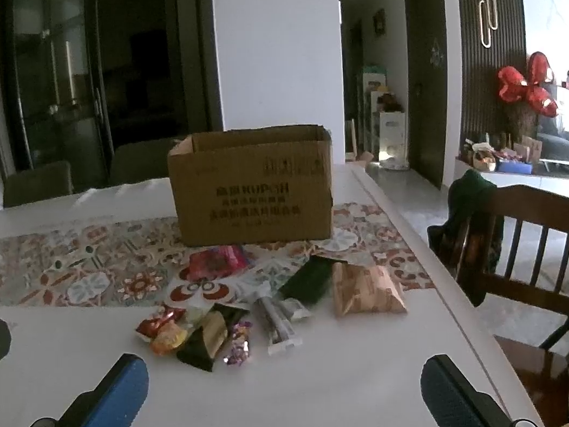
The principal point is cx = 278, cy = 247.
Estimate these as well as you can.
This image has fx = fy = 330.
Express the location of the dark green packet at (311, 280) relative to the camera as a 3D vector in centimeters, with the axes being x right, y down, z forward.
(3.1, 2.8, 38.8)

